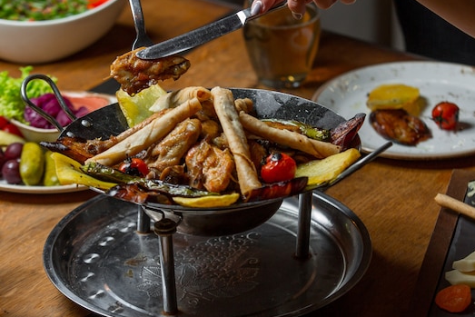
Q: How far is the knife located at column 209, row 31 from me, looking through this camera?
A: Approximately 44.9in
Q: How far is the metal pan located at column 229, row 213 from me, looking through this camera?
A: Approximately 41.8in
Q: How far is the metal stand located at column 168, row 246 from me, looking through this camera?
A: Approximately 41.8in
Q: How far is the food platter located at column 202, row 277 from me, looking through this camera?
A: Approximately 44.9in
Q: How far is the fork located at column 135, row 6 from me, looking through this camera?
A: Approximately 48.4in
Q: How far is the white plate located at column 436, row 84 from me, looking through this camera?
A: Approximately 59.3in
